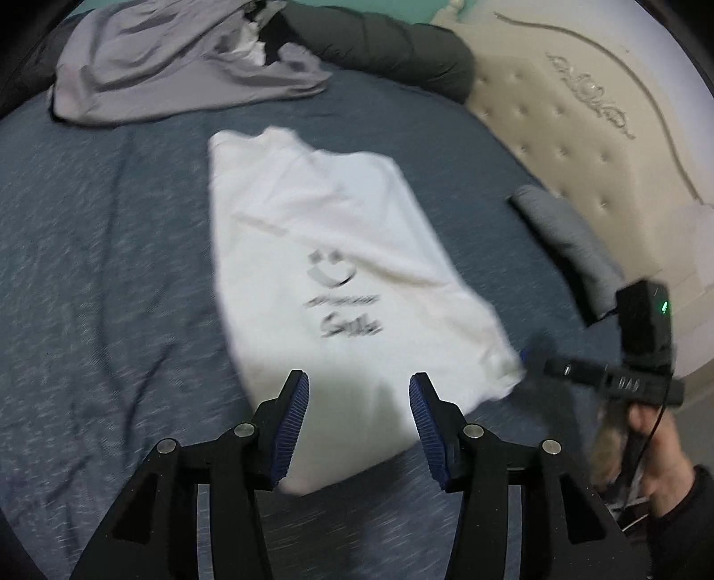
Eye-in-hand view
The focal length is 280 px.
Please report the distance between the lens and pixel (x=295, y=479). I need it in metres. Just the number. 0.131
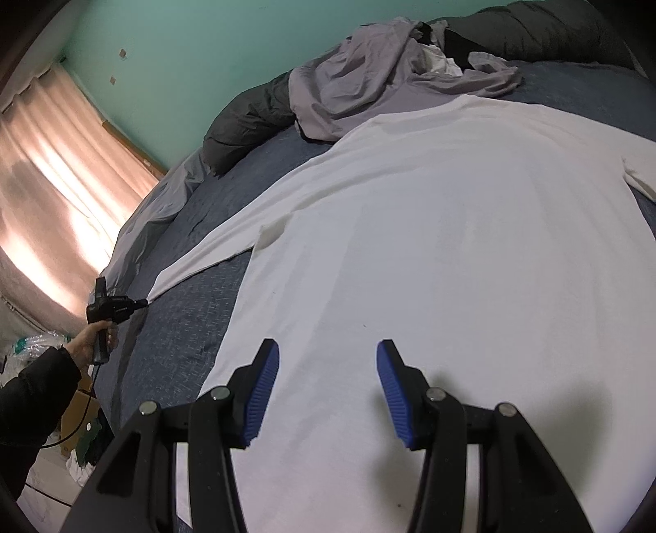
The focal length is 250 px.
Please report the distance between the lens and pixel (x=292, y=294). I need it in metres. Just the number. 0.255
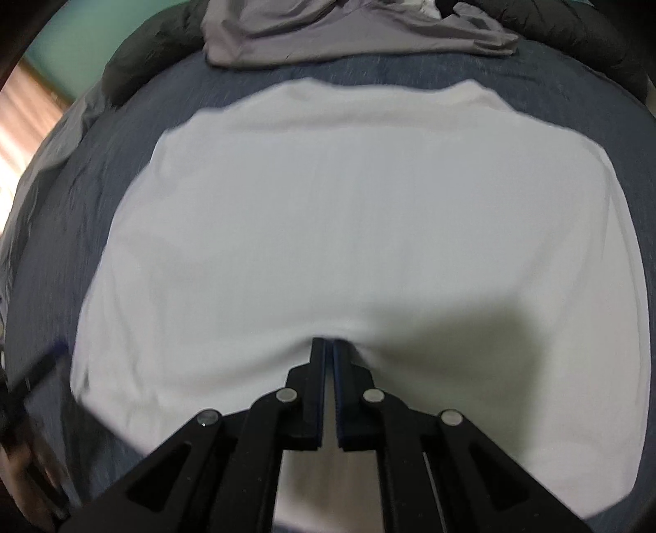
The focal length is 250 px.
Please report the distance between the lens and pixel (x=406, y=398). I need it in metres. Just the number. 0.086
